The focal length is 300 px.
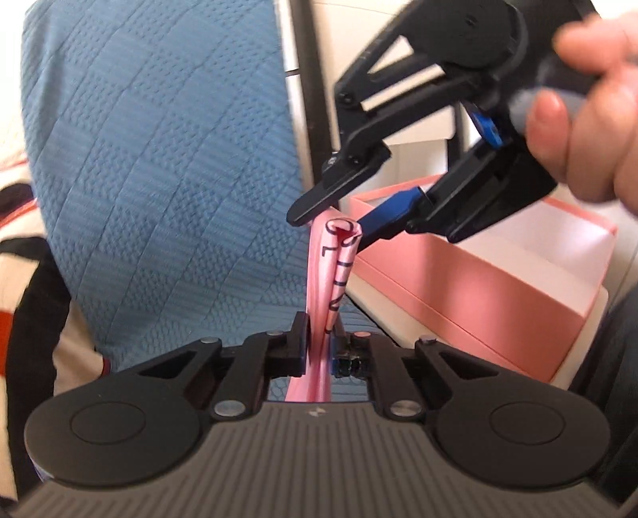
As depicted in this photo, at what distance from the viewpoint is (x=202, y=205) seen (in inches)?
13.93

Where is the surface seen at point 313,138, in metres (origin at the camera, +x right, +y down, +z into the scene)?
(-0.010, -0.167, 0.408)

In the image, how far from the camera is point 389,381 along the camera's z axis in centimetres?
7.1

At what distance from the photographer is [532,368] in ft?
0.778

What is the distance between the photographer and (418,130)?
0.509m

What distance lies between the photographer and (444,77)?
11.4 cm

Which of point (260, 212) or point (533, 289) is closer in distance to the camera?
point (533, 289)

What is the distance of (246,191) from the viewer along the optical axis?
0.376 metres

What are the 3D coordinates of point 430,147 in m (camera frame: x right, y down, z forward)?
(0.274, -0.264, 0.673)

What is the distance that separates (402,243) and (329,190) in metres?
0.225

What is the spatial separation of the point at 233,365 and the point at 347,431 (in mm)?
40

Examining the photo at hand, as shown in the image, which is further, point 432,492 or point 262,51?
point 262,51

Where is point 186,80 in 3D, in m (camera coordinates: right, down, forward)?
(-0.162, -0.211, 0.290)

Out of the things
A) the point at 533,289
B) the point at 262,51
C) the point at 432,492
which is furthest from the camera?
the point at 262,51

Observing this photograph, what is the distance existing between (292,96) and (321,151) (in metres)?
0.092

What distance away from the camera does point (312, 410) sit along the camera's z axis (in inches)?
2.33

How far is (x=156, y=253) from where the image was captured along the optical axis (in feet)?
1.112

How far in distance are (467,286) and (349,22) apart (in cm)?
43.4

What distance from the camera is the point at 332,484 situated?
39 millimetres

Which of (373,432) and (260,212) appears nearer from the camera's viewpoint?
(373,432)

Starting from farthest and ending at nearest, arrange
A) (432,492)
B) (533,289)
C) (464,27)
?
1. (533,289)
2. (464,27)
3. (432,492)

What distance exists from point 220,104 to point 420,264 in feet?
1.039

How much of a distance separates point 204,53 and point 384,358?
1.281ft
